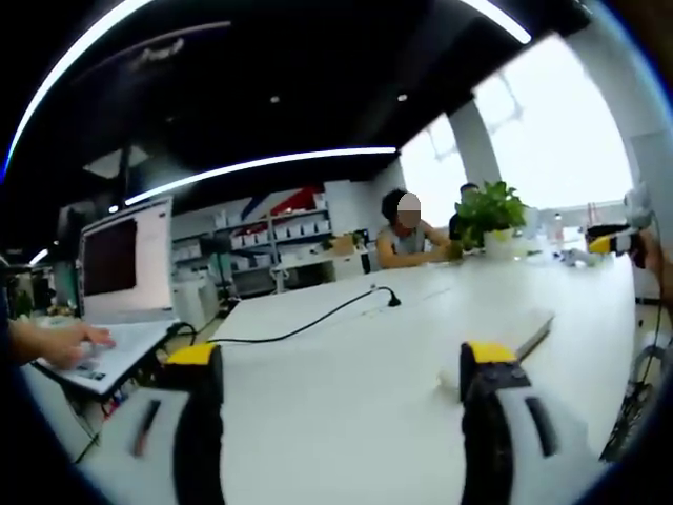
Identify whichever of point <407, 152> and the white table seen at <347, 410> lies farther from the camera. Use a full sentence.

Of point <407, 152> and the white table seen at <347, 410>, the one farther from the camera is point <407, 152>.

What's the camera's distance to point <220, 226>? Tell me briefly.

The camera is separated from point <220, 226> by 4.61m.

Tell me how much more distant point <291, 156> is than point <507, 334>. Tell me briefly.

In this image, point <291, 156> is behind point <507, 334> by roughly 3.37m.

